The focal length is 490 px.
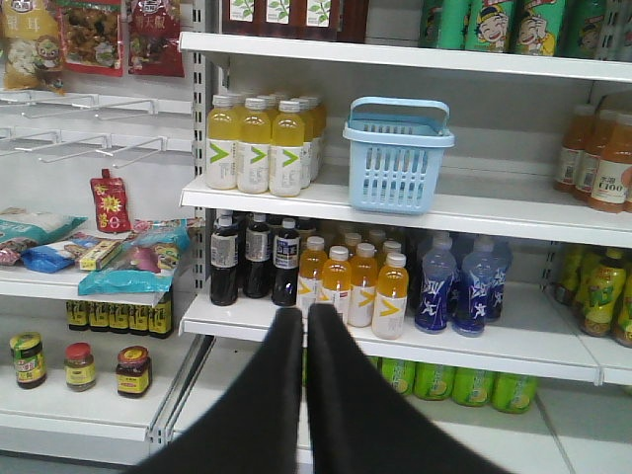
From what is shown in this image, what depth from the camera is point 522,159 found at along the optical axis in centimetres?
121.2

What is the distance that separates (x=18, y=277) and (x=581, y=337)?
4.090ft

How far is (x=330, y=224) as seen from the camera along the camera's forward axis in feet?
3.841

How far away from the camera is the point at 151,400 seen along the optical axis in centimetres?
117.1

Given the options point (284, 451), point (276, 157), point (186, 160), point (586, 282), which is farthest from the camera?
point (186, 160)

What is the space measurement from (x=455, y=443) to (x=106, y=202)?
1.385 m

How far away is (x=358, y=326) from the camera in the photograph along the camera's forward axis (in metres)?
1.072

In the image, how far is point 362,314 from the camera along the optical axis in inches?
41.75

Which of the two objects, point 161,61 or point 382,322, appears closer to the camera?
point 382,322

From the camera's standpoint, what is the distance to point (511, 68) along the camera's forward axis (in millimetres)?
825

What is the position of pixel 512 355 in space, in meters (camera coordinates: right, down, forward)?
(0.433, 0.284, 1.014)

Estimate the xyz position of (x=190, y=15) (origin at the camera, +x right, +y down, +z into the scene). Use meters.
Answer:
(-0.269, -0.488, 1.178)

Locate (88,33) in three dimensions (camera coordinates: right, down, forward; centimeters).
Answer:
(-50.2, -43.6, 115.4)

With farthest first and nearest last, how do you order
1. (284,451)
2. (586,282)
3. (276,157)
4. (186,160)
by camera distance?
(186,160) > (586,282) > (276,157) > (284,451)

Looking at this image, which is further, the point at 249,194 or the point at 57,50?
the point at 57,50

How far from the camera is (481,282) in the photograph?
1.035 m

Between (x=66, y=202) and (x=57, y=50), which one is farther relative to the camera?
(x=66, y=202)

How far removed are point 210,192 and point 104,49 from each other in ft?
1.627

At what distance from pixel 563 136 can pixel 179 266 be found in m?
0.974

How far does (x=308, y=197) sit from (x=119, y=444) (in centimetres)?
71.8

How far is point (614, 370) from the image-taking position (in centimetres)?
98.7

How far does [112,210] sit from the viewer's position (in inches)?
52.80

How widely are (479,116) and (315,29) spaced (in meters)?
0.516
